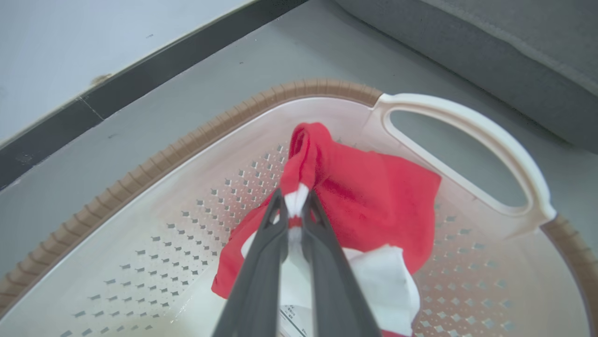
Q: Which one is closer up, the surface at x=435, y=276 or the surface at x=78, y=245?
A: The surface at x=78, y=245
Q: Is the basket located at x=187, y=154 in excess of 9.4cm from the lens?
A: Yes
Q: Taking 50cm as the threshold, is the surface at x=172, y=18 beyond it from the camera?
A: No
Q: Which of these is closer to the viewer: the surface at x=402, y=119 or the surface at x=468, y=252?
A: The surface at x=468, y=252
Q: What's the as-the-crow-flies distance from the basket located at x=187, y=154 to the surface at x=155, y=114?
A: Roughly 25.9cm
Q: Along the viewing direction, how far away is the surface at x=453, y=142?
A: Roughly 34.2cm
Q: The surface at x=155, y=114 — depth?
A: Roughly 34.3cm
